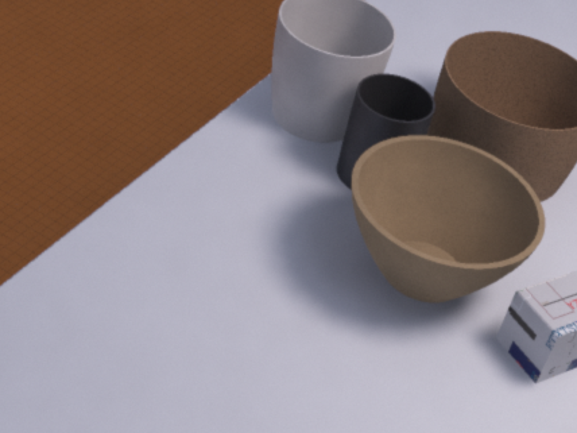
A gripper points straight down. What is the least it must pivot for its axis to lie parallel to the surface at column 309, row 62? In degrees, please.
3 deg
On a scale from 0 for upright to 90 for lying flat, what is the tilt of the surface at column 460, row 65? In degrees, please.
2 deg
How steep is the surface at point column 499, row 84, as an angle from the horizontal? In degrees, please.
84 deg
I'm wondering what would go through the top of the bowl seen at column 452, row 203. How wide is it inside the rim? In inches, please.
4.4 in
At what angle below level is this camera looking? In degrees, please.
40 deg
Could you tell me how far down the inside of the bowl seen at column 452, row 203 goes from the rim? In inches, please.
2.3 in
